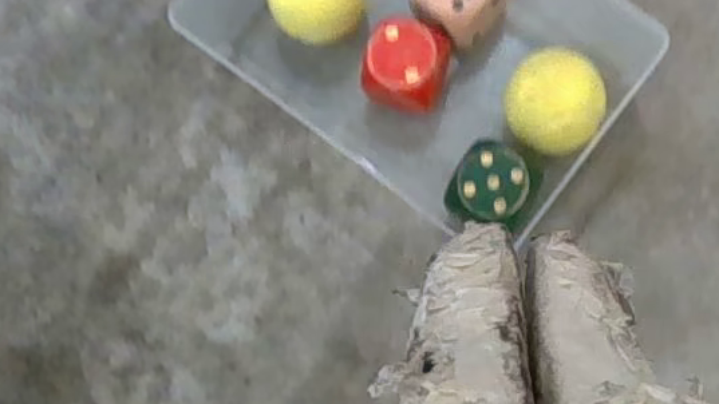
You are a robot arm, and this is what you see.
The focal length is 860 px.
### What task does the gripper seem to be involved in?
Handling a container of small objects

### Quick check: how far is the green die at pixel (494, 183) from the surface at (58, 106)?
323 mm

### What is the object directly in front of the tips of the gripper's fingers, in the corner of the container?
It is a green die with light-coloured dots.

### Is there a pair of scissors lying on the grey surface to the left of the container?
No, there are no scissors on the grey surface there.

